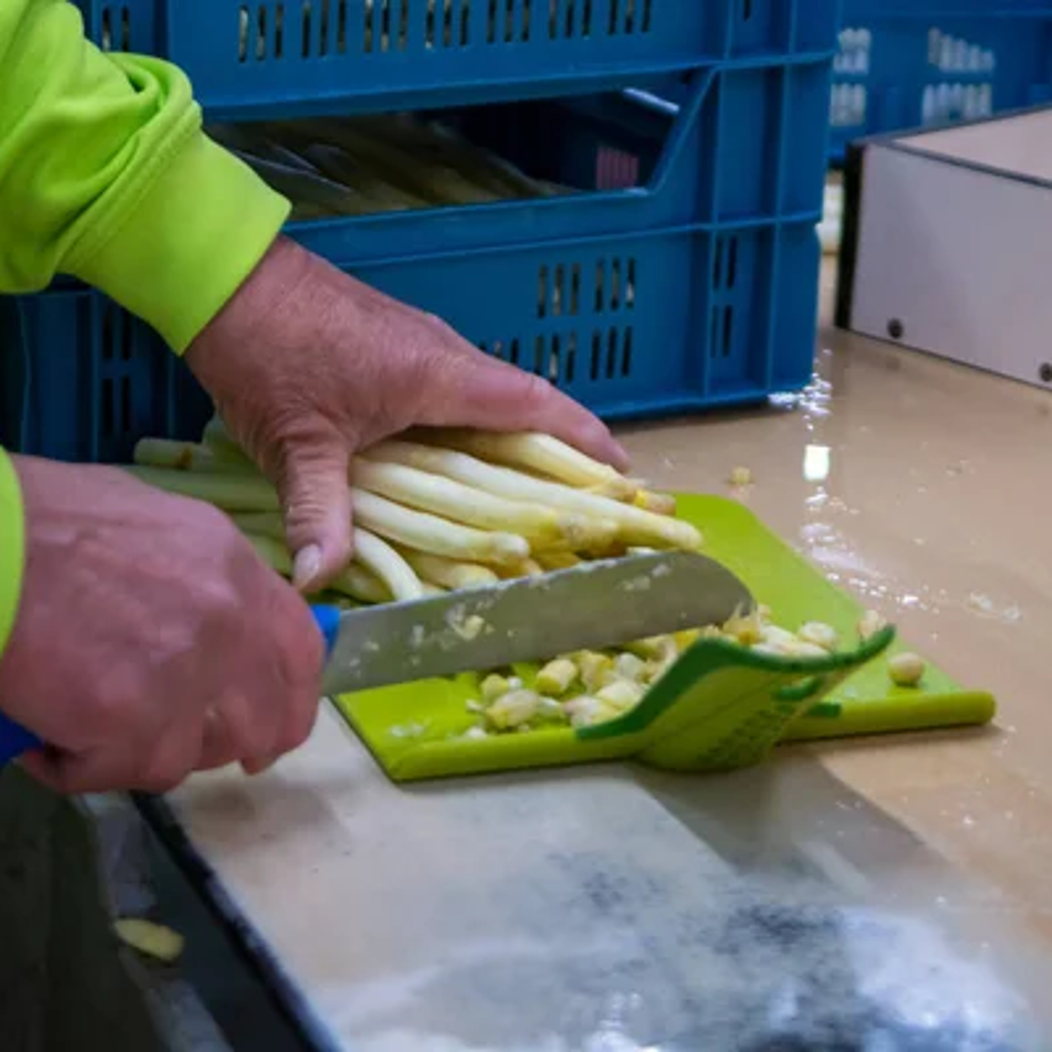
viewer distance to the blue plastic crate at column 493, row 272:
1.67 meters
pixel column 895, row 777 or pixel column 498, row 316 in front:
pixel column 895, row 777
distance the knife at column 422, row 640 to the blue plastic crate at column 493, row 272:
0.32 meters
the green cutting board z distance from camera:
1.35 meters
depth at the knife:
1.39 meters
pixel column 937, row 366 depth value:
1.86 meters
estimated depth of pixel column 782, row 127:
1.71 meters
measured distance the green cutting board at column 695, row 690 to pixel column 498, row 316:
0.38 meters
